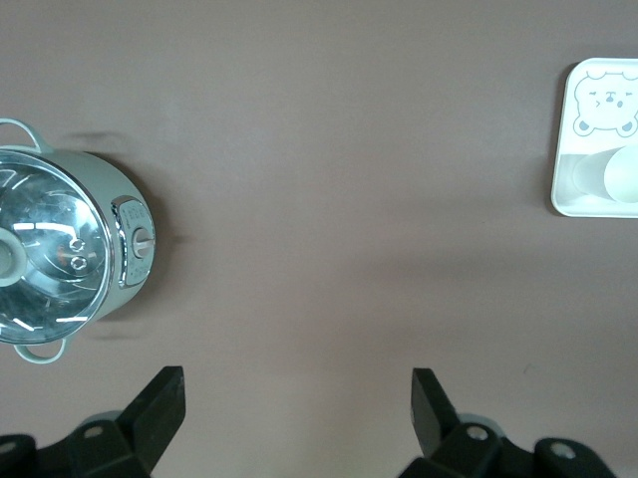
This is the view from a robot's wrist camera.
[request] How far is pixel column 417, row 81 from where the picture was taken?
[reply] 55.2 cm
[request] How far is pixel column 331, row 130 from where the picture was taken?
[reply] 56.6 cm
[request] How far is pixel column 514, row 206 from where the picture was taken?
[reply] 58.3 cm
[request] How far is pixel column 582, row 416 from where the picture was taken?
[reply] 64.3 cm
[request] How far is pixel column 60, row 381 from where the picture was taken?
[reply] 64.2 cm
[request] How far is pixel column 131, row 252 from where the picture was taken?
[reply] 49.5 cm
